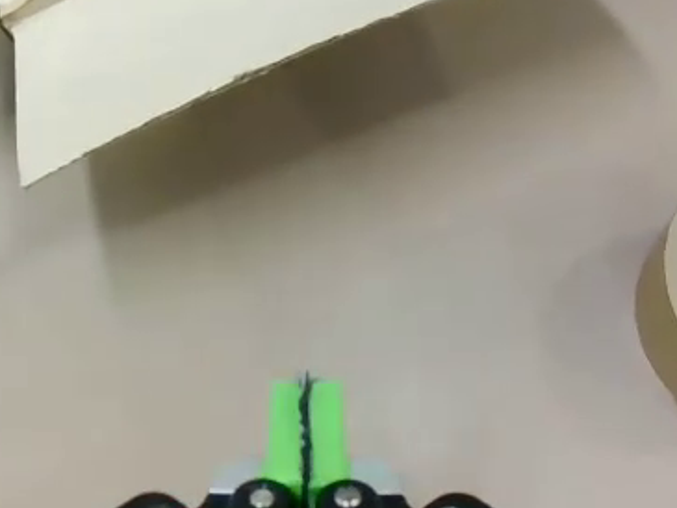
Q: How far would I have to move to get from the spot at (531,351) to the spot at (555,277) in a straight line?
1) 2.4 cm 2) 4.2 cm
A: 2
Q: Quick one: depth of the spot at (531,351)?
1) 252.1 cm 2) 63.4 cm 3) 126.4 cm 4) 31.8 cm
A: 4
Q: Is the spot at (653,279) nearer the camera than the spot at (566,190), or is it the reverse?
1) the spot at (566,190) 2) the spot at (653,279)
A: 2
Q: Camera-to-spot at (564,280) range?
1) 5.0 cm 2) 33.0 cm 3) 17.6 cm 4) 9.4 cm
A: 2
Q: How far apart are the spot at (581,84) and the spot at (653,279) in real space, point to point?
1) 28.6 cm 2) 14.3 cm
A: 2
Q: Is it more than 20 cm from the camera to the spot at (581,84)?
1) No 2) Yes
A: 2
